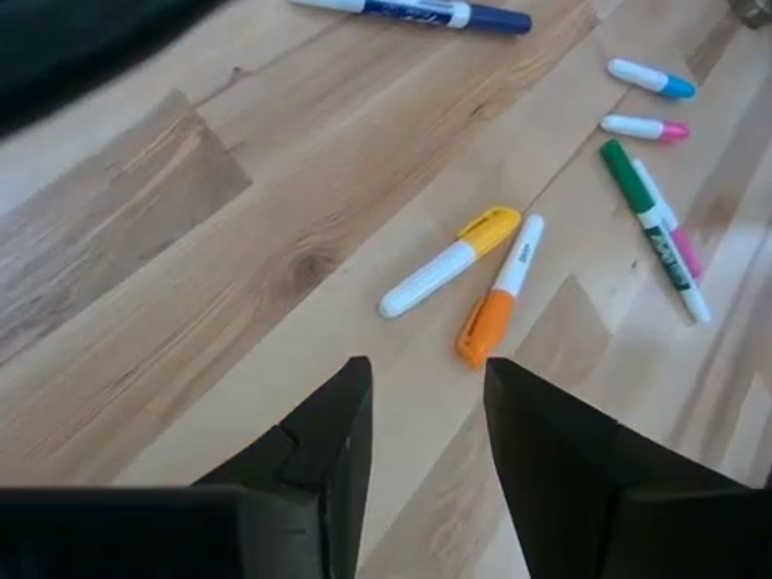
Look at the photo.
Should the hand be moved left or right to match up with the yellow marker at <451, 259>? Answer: Right.
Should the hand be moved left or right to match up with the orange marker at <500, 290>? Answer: Right.
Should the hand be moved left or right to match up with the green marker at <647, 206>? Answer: Right.
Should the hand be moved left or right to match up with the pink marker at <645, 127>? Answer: Right.
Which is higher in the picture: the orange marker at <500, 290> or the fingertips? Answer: The orange marker at <500, 290>.
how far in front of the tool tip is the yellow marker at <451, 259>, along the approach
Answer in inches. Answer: 4.6 inches.
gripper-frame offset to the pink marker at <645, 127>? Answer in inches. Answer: 5.9 inches right, then 1.7 inches up, then 9.5 inches forward.
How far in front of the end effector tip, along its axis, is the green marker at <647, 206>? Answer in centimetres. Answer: 21.4 centimetres.
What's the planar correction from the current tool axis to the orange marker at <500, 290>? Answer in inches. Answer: 1.6 inches right, then 0.9 inches down.
